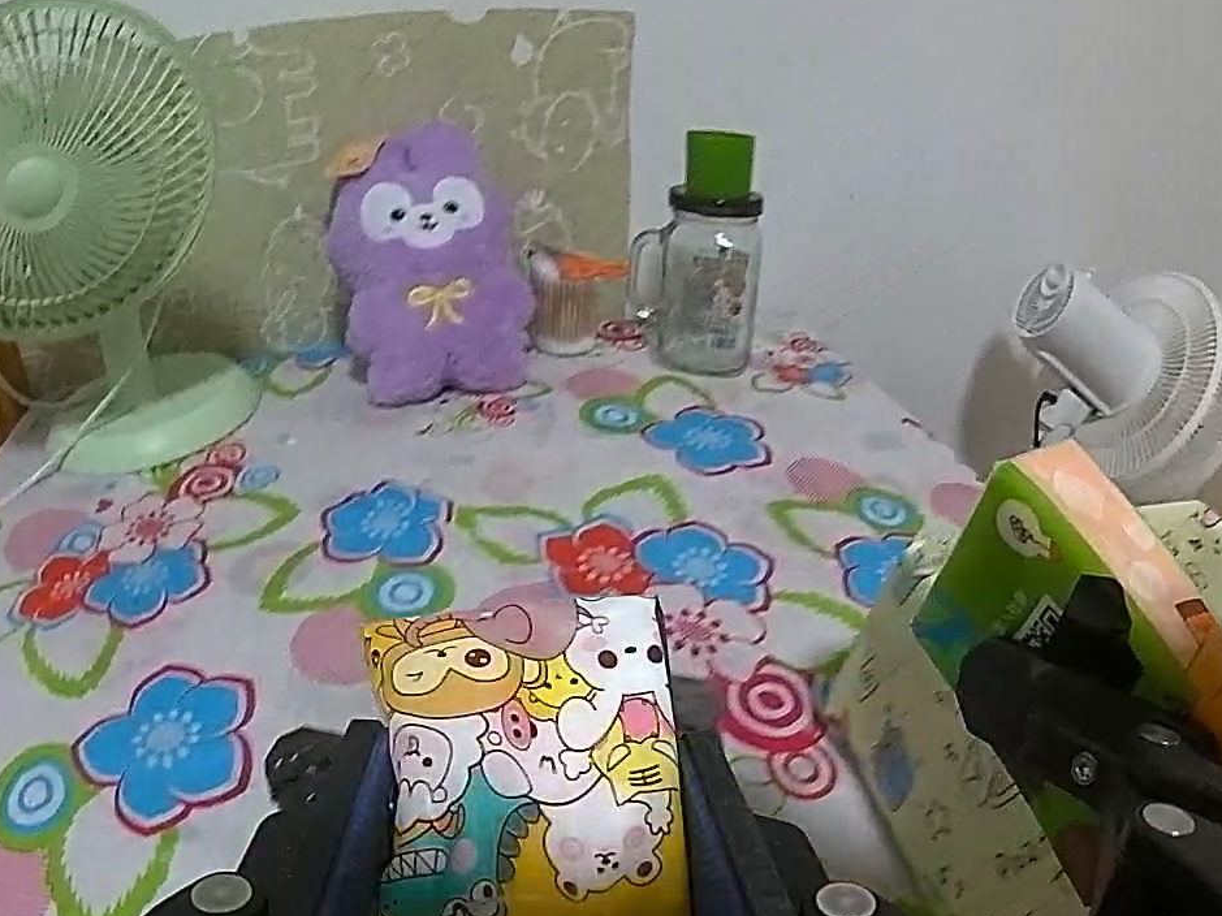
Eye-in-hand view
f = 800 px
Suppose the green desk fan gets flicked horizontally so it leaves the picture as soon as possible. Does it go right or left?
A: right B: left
B

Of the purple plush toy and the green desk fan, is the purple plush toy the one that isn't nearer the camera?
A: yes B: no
A

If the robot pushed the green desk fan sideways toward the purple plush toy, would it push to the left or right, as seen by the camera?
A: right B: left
A

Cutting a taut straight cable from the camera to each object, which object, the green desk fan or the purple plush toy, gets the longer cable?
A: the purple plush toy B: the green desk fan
A

